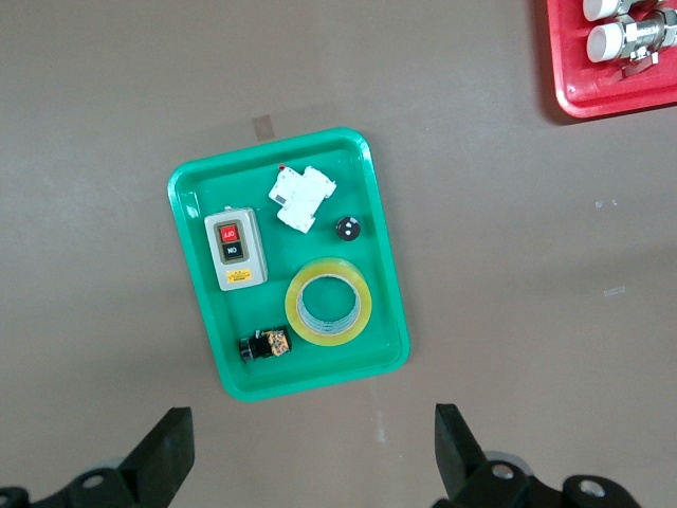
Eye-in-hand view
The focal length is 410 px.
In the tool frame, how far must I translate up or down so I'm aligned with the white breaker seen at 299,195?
up 11.0 centimetres
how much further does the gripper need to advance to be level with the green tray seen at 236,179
39.0 centimetres
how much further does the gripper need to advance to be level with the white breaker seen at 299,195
35.9 centimetres
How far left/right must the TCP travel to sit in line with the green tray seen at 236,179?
left 13.0 centimetres
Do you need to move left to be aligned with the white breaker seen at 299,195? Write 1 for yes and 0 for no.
1
